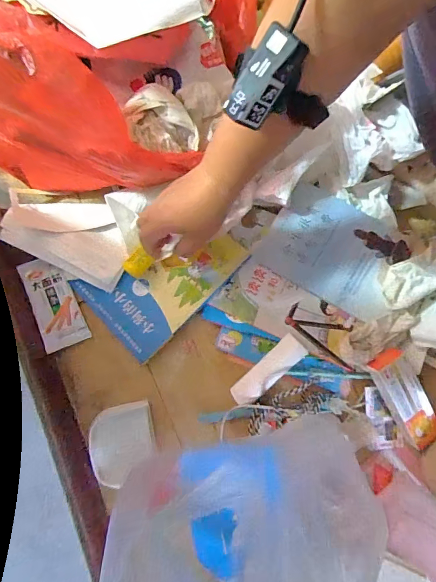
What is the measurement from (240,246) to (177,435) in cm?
28.4

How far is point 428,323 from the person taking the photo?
50.5cm

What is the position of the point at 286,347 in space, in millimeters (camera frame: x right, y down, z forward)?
(94, 77, 519)

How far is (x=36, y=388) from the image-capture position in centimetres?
51.7

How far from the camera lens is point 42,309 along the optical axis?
555 millimetres

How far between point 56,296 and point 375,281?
455 millimetres

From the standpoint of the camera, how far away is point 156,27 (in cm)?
37.2

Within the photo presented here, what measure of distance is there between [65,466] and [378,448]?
421 millimetres

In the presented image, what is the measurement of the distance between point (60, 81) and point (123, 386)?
39.1 cm

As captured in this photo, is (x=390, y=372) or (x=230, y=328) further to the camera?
(x=230, y=328)

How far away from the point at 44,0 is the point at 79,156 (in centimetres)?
15.3

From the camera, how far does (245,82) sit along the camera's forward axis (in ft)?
0.950

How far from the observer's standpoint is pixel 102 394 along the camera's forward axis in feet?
1.777

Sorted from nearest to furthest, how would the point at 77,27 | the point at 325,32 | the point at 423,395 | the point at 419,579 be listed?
1. the point at 325,32
2. the point at 77,27
3. the point at 419,579
4. the point at 423,395

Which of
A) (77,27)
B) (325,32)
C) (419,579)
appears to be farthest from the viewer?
(419,579)

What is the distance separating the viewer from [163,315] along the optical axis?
0.555 meters

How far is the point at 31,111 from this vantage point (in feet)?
1.394

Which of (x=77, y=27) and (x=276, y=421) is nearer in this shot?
(x=77, y=27)

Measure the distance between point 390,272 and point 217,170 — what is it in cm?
28.7

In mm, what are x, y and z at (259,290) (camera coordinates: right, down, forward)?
(61, 0, 551)

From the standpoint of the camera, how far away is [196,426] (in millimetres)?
544

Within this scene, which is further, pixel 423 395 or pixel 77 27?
pixel 423 395

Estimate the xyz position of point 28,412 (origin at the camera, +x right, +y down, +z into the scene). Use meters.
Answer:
(-0.248, 0.158, 0.499)
